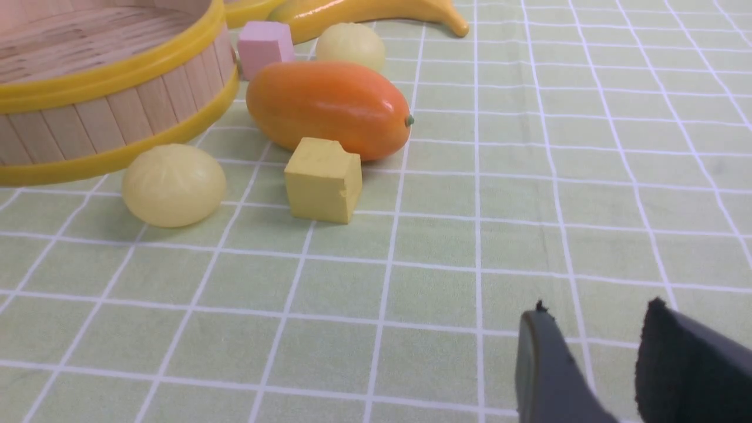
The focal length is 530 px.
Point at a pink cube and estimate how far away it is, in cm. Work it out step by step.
Position in the image: (265, 40)
Opposite edges: (239, 53), (291, 41)
Apparent span = √((291 - 239)² + (53 - 41)²) = 53 px
True span ≈ 4.2 cm
Distance = focal length × true span / apparent span = 530 × 4.2 / 53 = 42.0 cm
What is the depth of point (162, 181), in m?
0.292
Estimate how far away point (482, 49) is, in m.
0.469
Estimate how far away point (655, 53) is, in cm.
45.3
